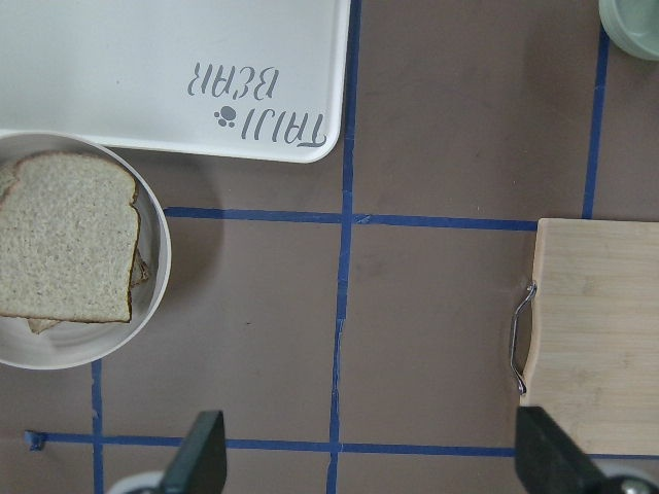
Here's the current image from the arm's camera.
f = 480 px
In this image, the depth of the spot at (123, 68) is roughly 45 centimetres.
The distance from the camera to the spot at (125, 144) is 45 centimetres.
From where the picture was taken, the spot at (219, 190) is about 46 centimetres away.
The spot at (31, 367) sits 43 centimetres from the camera.
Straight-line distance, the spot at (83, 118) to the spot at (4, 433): 33 centimetres.
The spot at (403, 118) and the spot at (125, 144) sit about 26 centimetres from each other.
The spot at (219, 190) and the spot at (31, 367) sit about 23 centimetres from each other.
